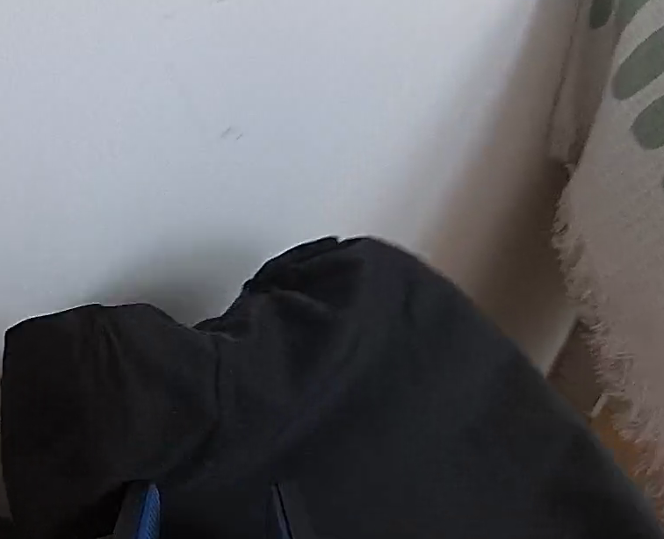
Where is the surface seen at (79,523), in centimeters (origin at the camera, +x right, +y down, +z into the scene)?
(-5.5, 5.6, 10.0)

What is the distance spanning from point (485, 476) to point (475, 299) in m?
0.327

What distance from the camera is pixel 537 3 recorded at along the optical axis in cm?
33.0

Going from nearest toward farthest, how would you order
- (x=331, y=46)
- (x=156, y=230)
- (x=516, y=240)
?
(x=156, y=230)
(x=331, y=46)
(x=516, y=240)

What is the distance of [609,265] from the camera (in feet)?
1.201

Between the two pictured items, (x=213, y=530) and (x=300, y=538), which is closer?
(x=300, y=538)

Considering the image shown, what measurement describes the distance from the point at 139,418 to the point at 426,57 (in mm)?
229

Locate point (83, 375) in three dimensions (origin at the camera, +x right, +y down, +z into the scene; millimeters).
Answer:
(-57, 24, 114)

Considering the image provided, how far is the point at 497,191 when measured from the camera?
404 millimetres

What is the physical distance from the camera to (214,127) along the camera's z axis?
189mm

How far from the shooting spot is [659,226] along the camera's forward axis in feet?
1.121

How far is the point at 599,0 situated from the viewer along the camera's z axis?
368 millimetres

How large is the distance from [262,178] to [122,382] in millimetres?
121

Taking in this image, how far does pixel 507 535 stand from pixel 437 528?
2.4 cm

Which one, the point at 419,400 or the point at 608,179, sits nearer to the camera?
the point at 419,400

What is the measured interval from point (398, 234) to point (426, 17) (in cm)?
12.7

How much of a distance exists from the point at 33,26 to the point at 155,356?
3.91 inches

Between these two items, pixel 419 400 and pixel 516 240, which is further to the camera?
pixel 516 240

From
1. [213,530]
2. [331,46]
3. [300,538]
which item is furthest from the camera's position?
[331,46]

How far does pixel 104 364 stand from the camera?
0.386 feet

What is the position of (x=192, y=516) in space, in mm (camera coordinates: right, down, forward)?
(-32, 60, 117)

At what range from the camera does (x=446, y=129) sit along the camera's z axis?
309 millimetres

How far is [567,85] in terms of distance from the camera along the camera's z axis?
405 millimetres
